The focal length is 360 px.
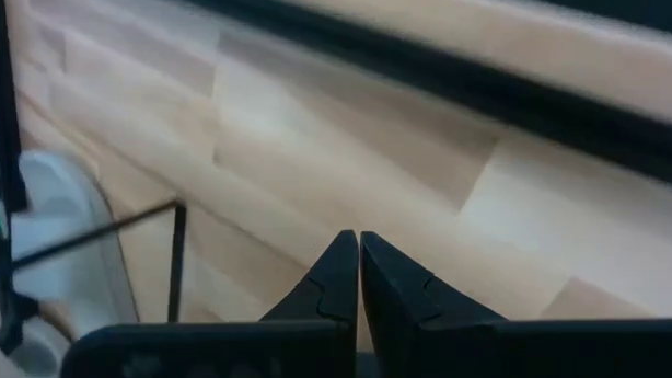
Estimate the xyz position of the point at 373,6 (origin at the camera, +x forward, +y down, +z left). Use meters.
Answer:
(0.175, -0.090, -0.019)

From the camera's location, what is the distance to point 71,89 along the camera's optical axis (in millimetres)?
321

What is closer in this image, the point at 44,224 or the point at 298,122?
the point at 298,122

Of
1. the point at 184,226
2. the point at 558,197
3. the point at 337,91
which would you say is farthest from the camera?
the point at 184,226

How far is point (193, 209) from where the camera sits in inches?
11.33

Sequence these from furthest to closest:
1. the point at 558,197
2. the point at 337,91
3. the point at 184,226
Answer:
the point at 184,226 > the point at 337,91 > the point at 558,197

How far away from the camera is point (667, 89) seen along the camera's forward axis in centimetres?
12.9

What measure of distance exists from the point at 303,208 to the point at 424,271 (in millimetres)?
158

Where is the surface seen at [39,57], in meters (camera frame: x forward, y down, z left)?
(0.332, -0.125, 0.282)

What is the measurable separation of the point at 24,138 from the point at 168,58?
0.921 ft

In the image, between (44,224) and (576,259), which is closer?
(576,259)

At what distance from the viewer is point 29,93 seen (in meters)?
0.363

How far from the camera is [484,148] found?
16.5 cm

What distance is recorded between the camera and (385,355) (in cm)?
7.7

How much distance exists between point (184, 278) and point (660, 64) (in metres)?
0.341

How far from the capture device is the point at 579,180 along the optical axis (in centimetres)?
14.9

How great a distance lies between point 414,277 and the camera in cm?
7.4

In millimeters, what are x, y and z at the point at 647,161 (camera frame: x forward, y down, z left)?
(135, -10, -118)

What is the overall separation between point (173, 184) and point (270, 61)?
0.143m

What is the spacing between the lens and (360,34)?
18.0 centimetres

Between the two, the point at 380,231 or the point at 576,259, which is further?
the point at 380,231

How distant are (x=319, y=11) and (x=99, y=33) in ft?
0.670

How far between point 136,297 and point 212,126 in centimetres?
23.4
